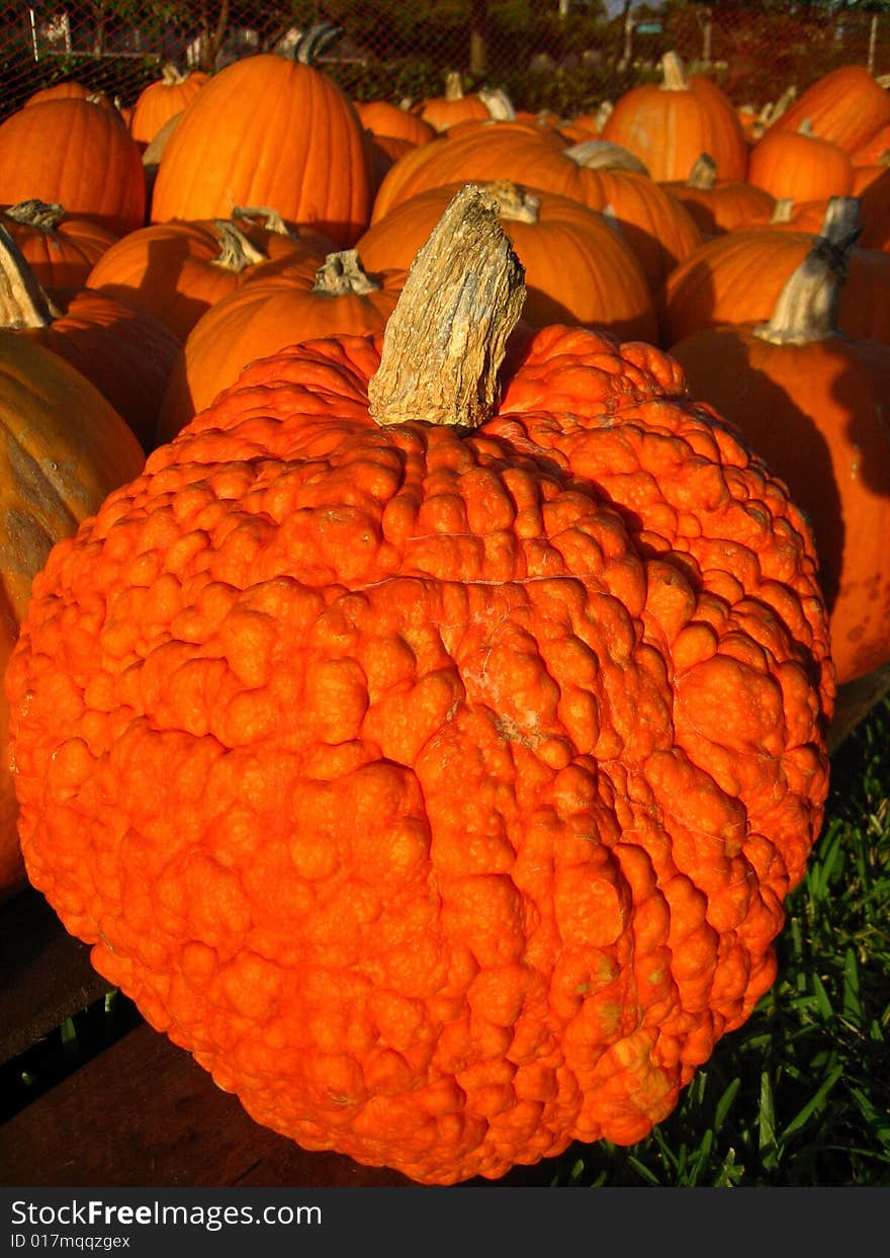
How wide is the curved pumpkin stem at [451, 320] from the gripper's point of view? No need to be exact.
Something like 0.06 m.
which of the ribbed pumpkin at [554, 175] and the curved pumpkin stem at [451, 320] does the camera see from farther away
The ribbed pumpkin, by depth.
